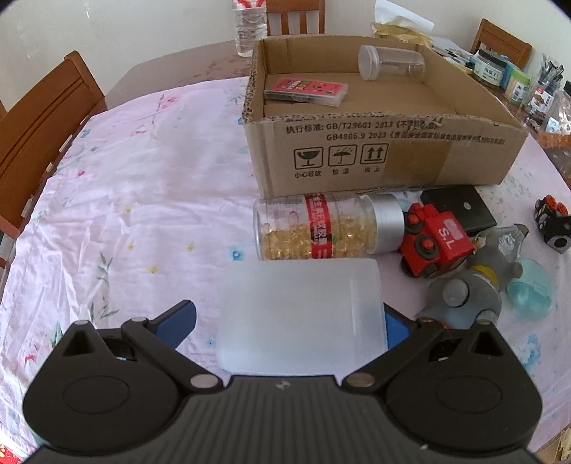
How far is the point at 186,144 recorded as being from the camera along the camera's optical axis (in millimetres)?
262

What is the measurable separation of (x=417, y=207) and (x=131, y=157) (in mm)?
294

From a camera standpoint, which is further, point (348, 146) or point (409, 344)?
point (348, 146)

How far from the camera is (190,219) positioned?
0.21 m

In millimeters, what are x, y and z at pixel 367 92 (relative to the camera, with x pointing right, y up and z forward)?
(108, 189, 291)

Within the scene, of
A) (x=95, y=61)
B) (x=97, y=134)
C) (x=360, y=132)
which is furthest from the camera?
(x=95, y=61)

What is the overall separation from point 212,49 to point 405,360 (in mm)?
654

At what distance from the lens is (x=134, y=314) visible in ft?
0.54

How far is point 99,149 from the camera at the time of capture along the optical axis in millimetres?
283

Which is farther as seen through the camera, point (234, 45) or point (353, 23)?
point (353, 23)

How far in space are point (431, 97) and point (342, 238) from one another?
0.29m

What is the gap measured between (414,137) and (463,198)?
3.26 inches

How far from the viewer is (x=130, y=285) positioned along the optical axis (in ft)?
0.58

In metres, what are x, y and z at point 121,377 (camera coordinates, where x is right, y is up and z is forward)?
(-0.042, -0.036, 0.053)

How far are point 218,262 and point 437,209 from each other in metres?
0.18

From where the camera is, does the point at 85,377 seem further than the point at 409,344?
No

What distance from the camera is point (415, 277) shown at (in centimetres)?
17.1

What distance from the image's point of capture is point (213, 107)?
303mm

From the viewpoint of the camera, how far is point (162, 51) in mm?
955

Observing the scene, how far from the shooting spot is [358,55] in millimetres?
299

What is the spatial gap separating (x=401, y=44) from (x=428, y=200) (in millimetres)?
277

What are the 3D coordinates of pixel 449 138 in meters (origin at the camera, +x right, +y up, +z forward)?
(0.127, 0.077, 0.163)

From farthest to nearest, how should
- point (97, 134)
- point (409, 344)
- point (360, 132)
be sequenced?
point (97, 134), point (360, 132), point (409, 344)
